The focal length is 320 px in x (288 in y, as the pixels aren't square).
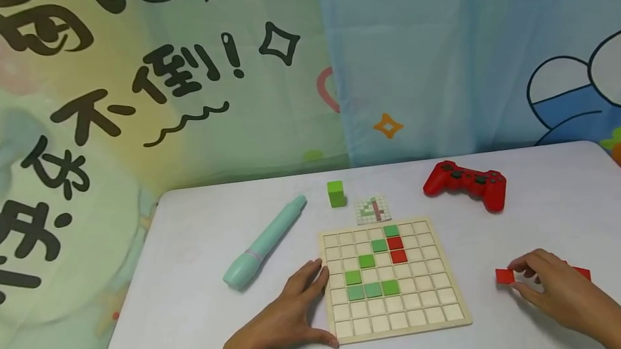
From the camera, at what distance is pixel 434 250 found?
1.824ft

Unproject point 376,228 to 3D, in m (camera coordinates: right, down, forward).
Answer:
(0.127, 0.116, 0.609)

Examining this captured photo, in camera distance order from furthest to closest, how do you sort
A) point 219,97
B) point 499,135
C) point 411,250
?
point 499,135 → point 219,97 → point 411,250

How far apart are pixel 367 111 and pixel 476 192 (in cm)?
27.9

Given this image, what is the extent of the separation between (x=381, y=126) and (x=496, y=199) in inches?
10.99

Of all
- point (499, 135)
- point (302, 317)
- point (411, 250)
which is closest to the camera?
point (302, 317)

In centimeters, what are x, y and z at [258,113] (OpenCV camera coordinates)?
(-10.0, -13.4, 65.6)

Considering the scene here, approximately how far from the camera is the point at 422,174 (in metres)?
0.71

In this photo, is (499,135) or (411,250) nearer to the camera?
(411,250)

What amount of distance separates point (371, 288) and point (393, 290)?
1.47 inches

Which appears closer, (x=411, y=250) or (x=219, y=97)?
(x=411, y=250)

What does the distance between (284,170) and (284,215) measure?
180mm

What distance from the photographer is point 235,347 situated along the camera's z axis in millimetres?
441

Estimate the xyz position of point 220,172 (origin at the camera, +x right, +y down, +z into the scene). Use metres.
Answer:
(-0.205, -0.003, 0.767)

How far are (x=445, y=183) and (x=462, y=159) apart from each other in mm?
82

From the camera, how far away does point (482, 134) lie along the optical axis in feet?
2.38

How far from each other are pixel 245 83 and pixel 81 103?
25.6 cm

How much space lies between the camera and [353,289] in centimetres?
53.5

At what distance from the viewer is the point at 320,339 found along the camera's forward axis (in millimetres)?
472

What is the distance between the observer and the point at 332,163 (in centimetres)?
76.3

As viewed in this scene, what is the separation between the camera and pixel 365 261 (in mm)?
567

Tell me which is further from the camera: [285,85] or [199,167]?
[199,167]

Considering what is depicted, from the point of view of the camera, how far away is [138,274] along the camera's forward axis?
62.6 cm
